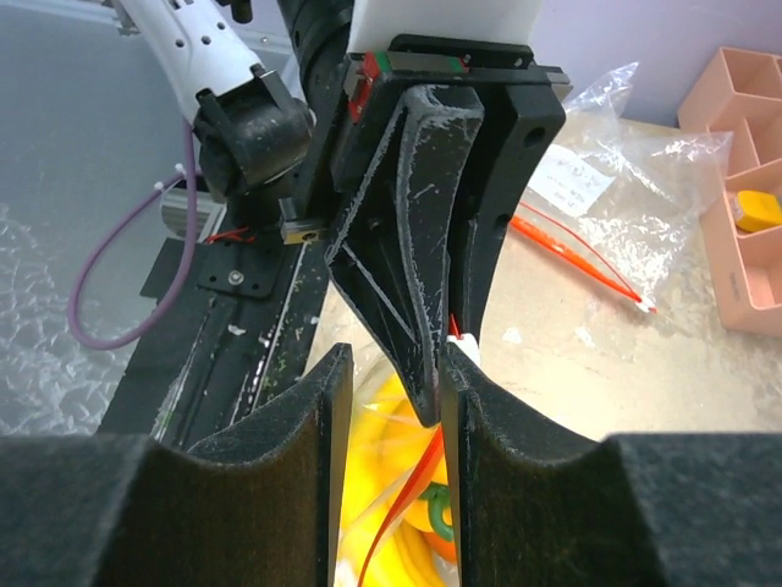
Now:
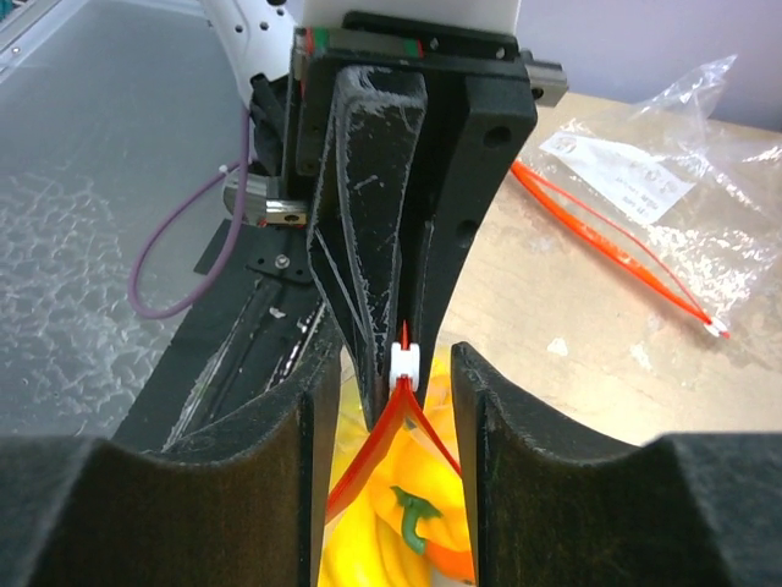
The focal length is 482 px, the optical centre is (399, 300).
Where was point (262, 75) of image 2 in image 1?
[208, 90]
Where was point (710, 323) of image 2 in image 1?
[640, 301]
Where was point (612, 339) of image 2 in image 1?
[559, 323]
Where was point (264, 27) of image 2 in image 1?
[206, 41]
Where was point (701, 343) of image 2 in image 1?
[634, 319]
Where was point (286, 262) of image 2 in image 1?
[240, 277]
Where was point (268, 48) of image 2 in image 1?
[211, 62]
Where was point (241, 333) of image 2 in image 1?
[201, 354]
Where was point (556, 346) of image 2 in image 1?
[510, 335]
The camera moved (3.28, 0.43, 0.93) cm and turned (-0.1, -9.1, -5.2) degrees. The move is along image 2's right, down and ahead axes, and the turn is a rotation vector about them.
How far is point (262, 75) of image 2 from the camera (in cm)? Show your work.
In image 1: (208, 90)
Lens distortion: small
Corrected for the turn = (208, 90) rotated by (0.1, 9.1, 5.2) degrees = (310, 86)
Shift in x = 310 − 262 = 48 px
Pixels from centre = 310 − 399 = -89 px
Depth = (focal length × move right − pixels from centre × move ahead) / shift = (482 × 3.28 − (-89) × 0.93) / 48 = (1580.96 − (-82.77)) / 48 = 1663.73 / 48 = 34.7 cm
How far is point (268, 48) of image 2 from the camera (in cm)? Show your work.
In image 1: (211, 62)
Lens distortion: small
Corrected for the turn = (211, 62) rotated by (0.1, 9.1, 5.2) degrees = (315, 59)
Shift in x = 315 − 268 = 47 px
Pixels from centre = 315 − 399 = -84 px
Depth = (focal length × move right − pixels from centre × move ahead) / shift = (482 × 3.28 − (-84) × 0.93) / 47 = (1580.96 − (-78.12)) / 47 = 1659.08 / 47 = 35.3 cm
